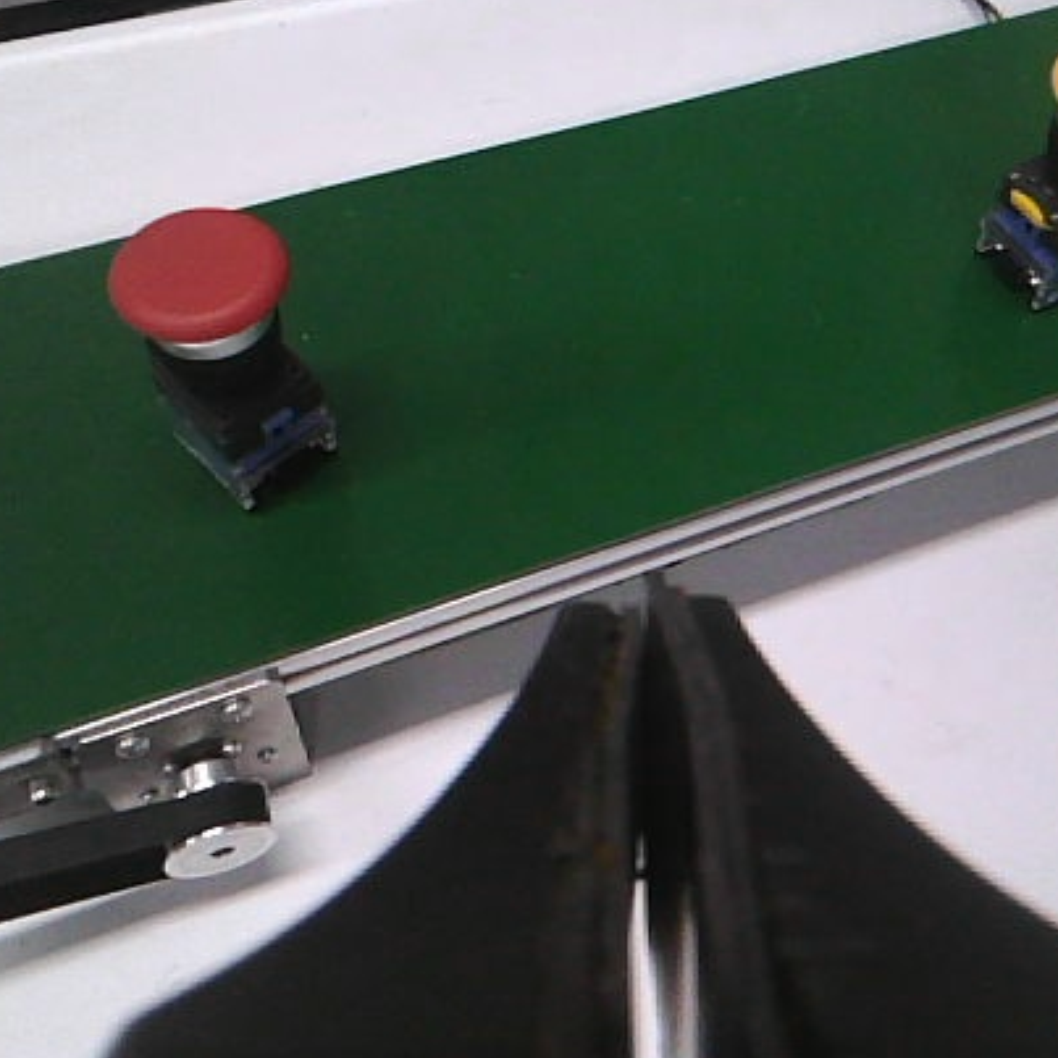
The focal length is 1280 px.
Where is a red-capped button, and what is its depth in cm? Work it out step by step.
Position in the image: (200, 276)
Edge pixels: (108, 275), (287, 275)
Apparent size = 287 - 108 = 179 px
Physical size: about 3.7 cm
Distance = focal length * physical size / apparent size = 1280 * 3.7 / 179 = 26.5 cm
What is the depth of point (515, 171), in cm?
40.8
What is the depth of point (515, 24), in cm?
54.8
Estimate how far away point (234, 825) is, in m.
0.314
